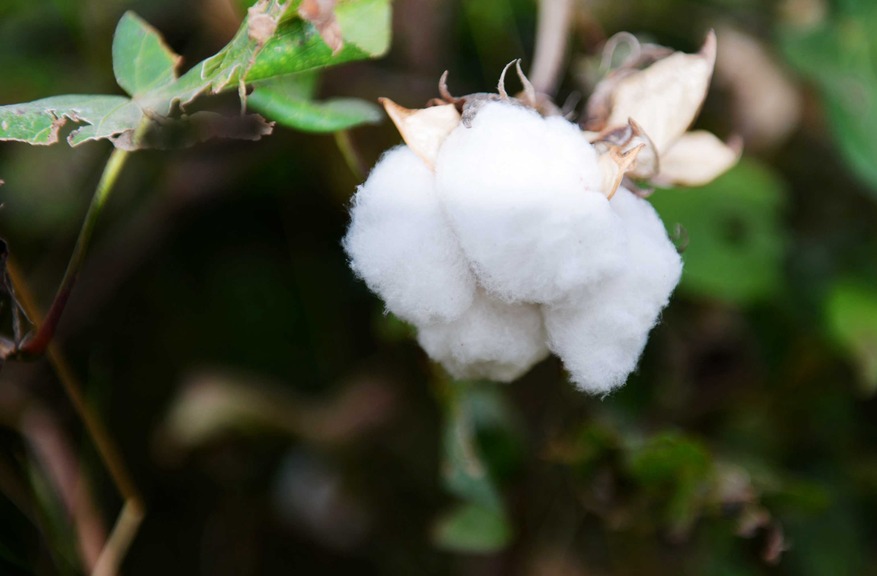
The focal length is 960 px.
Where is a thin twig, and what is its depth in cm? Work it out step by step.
Position in the image: (78, 398)
Opposite edges: (8, 261), (139, 507)
Apparent size = sqrt((139 - 8)**2 + (507 - 261)**2) = 279 px
Actual size ~ 7.3 cm
Depth = focal length * actual size / apparent size = 960 * 7.3 / 279 = 25.1 cm
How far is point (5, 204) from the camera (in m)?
0.34
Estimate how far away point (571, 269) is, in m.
0.17
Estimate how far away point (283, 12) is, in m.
0.18
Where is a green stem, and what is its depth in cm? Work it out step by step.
Position in the image: (76, 257)
Opposite edges: (31, 357), (122, 150)
Apparent size = sqrt((122 - 31)**2 + (357 - 150)**2) = 226 px
Actual size ~ 4.5 cm
Depth = focal length * actual size / apparent size = 960 * 4.5 / 226 = 19.1 cm
